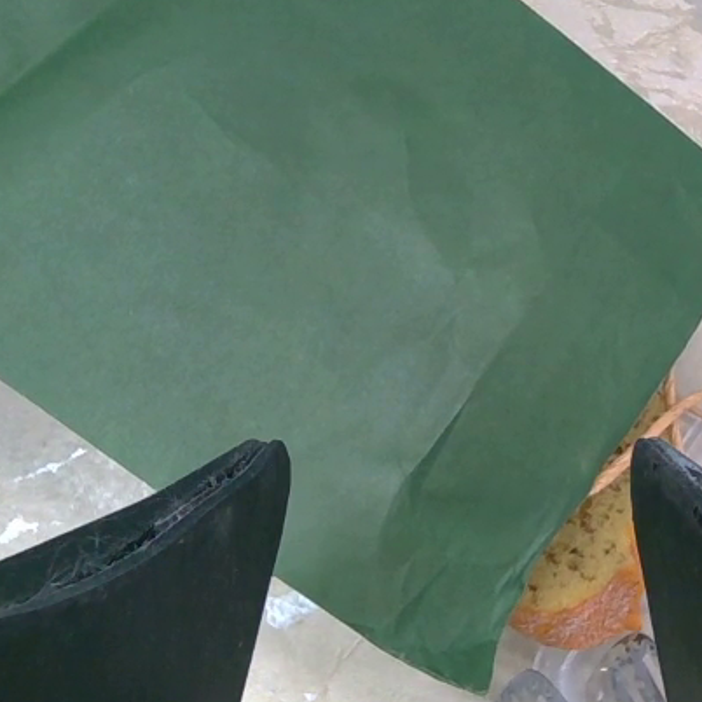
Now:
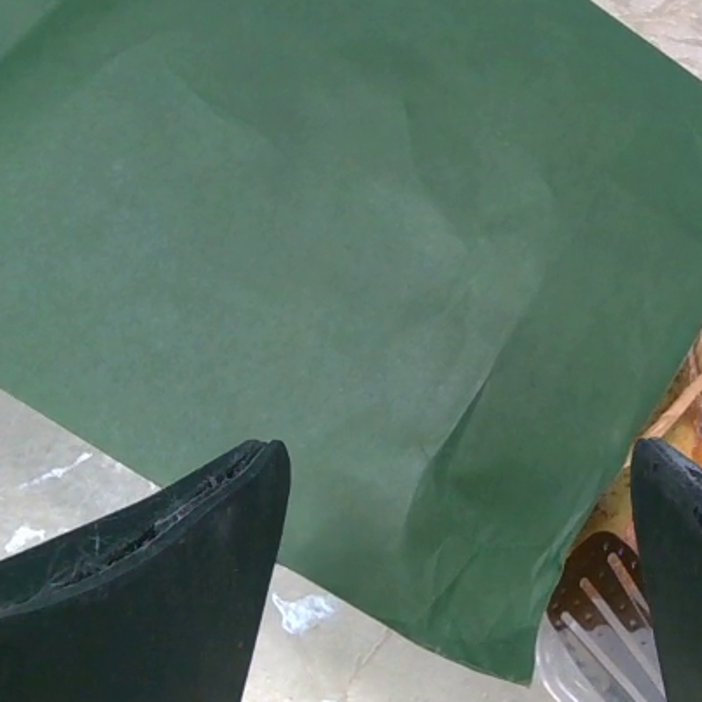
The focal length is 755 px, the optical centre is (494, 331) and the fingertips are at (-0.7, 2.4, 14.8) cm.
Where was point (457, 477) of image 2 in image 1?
[431, 494]
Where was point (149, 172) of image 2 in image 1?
[160, 187]
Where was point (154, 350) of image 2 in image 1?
[154, 356]
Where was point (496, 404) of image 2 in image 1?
[472, 427]
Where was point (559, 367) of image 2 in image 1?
[534, 396]
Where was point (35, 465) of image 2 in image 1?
[31, 459]
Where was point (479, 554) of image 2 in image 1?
[447, 568]
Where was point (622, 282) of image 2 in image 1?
[598, 320]
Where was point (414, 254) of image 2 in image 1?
[404, 281]
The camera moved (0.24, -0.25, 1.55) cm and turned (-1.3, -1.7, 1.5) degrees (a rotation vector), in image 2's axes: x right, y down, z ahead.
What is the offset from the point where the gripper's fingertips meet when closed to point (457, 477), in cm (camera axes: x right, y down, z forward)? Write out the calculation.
In image 1: (431, 494)
Lens distortion: small
Without the rotation = (431, 494) rotated by (1.3, 1.7, -1.5) degrees = (458, 477)
Disparity in x = 458 - 457 = 1 px, too small to triangulate
Depth ≈ 19.8 cm
Right of the camera = (x - centre x) * depth / focal length = (457 - 494) * 19.8 / 755 = -1.0 cm
Down from the camera = (y - centre y) * depth / focal length = (477 - 331) * 19.8 / 755 = 3.8 cm
From the fingertips = (right, down, depth) - fingertips = (-1.0, 3.8, 19.8) - (-0.7, 2.4, 14.8) = (-0.3, 1.4, 5.0) cm
Would closing now pinch that exact spot? no
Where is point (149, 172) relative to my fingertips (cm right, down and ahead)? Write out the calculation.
In image 1: (160, 187)
Lens distortion: small
Without the rotation = (160, 187) rotated by (1.3, 1.7, -1.5) degrees = (181, 180)
Disparity in x = 181 - 149 = 32 px
Pixels from centre = 181 - 494 = -313 px
Depth = (focal length * move right - pixels from centre * move ahead) / disparity = (755 * 0.24 - (-313) * 1.55) / 32 = (181.2 - (-485.15)) / 32 = 666.35 / 32 = 20.8 cm
Right of the camera = (x - centre x) * depth / focal length = (149 - 494) * 20.8 / 755 = -9.5 cm
Down from the camera = (y - centre y) * depth / focal length = (172 - 331) * 20.8 / 755 = -4.4 cm
From the fingertips = (right, down, depth) - fingertips = (-9.5, -4.4, 20.8) - (-0.7, 2.4, 14.8) = (-8.8, -6.8, 6.0) cm
Would closing now pinch that exact spot? no
